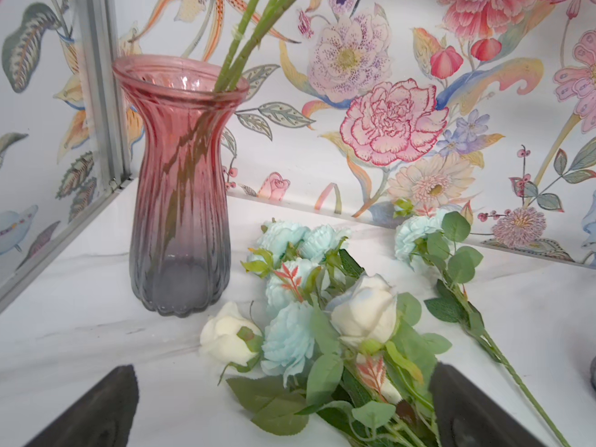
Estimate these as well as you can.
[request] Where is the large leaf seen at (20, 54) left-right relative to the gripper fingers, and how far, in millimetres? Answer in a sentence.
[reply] The lateral move that lines the hand up with the large leaf seen at (20, 54) is 290 millimetres left.
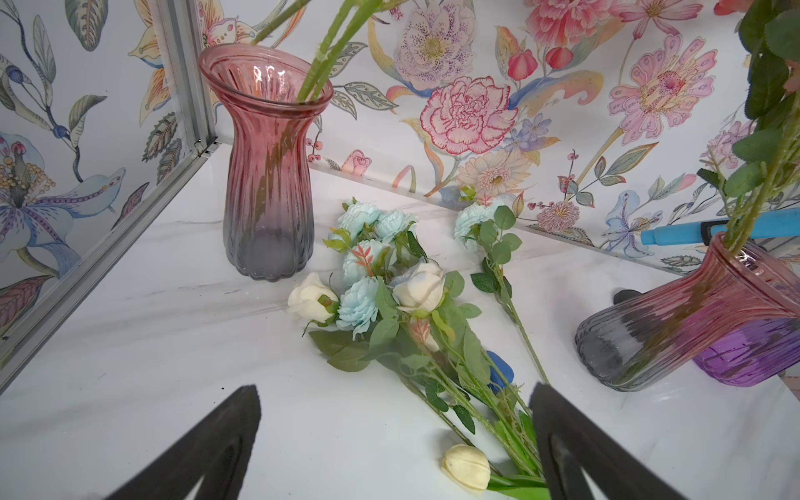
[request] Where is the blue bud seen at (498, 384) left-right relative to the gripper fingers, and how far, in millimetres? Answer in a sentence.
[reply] The lateral move that lines the hand up with the blue bud seen at (498, 384) is 115 millimetres right.
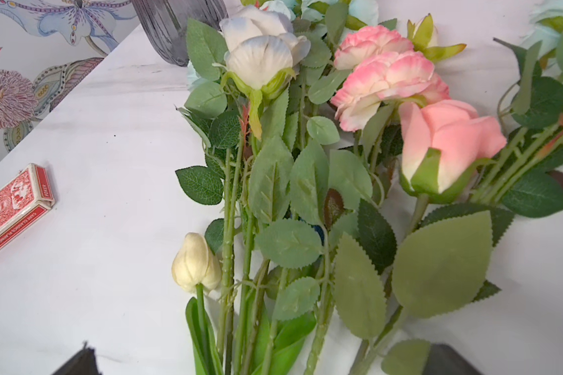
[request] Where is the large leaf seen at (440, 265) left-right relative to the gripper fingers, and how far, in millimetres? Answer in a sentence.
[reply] The lateral move that lines the hand up with the large leaf seen at (440, 265) is 104 millimetres right.
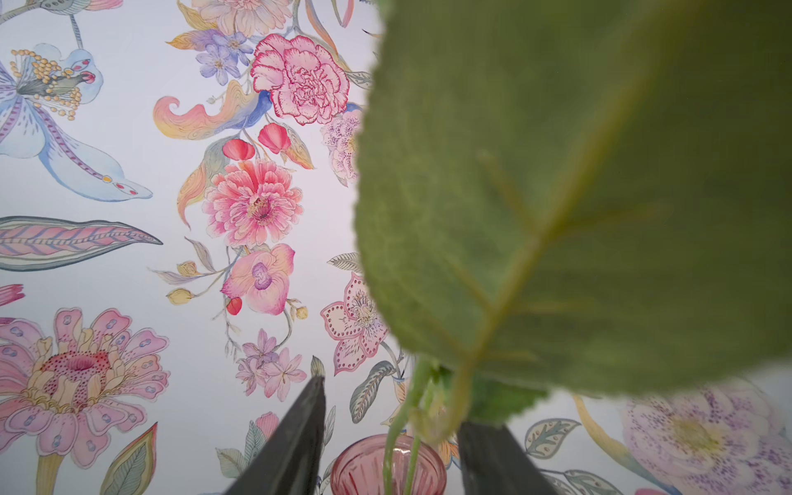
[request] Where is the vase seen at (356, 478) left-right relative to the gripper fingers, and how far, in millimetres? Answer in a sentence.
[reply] The lateral move that lines the hand up with the vase seen at (356, 478) is 28 millimetres left.
